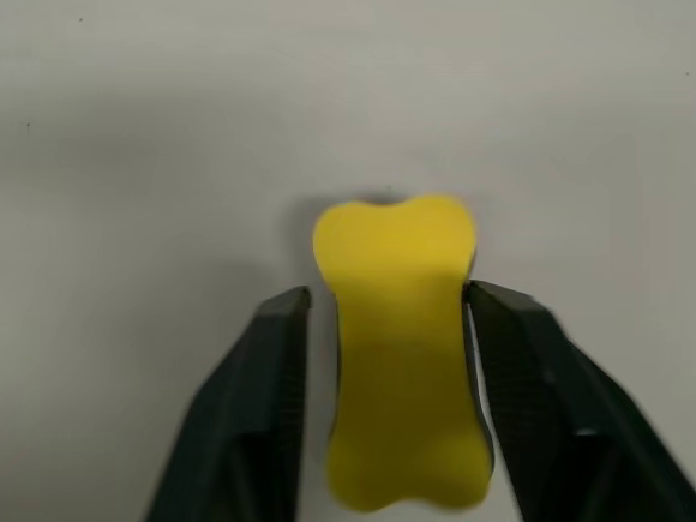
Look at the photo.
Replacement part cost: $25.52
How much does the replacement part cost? The replacement part costs $25.52.
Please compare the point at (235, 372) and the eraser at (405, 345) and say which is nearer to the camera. point at (235, 372)
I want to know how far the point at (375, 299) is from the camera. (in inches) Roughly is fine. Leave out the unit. 4
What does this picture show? A yellow, bone-shaped object sits between the two dark jaws of a gripper, above a plain pale surface.
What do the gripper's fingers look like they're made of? Probably plastic or rubber
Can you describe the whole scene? The view looks down on a pale grey surface with a few tiny dark specks and soft shadows. A smooth yellow piece with a narrower middle and lobed ends lies between two dark gripper fingers that reach in from the bottom. Nothing else is lying on the surface.
